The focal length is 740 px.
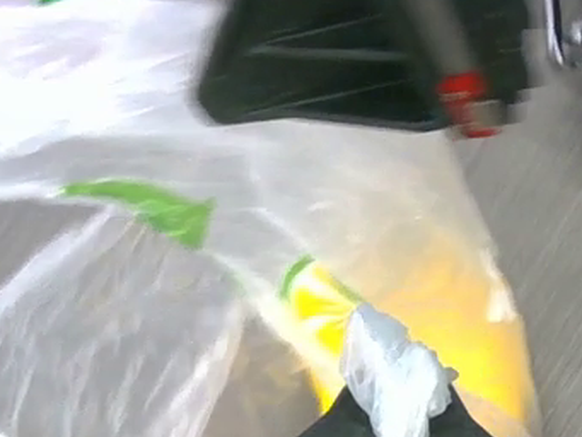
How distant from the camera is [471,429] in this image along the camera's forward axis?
95 millimetres

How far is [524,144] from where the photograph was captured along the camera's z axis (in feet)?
1.672

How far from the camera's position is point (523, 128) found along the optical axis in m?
0.515

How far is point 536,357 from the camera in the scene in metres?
0.444

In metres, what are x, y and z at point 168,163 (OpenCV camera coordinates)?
(-0.036, -0.016, 0.235)

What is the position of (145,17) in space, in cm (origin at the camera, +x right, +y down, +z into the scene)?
(-3.9, -5.5, 21.7)

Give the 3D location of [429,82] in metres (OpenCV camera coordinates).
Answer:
(0.031, -0.030, 0.163)

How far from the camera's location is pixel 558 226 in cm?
47.4

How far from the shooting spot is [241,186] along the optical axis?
0.251 metres

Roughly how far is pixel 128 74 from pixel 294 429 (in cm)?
33.3

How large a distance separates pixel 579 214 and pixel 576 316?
0.235 ft

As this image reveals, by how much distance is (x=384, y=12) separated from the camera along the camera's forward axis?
0.152m

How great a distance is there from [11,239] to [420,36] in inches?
23.37

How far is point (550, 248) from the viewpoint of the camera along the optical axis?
47.0 cm

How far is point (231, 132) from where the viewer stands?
23.8cm
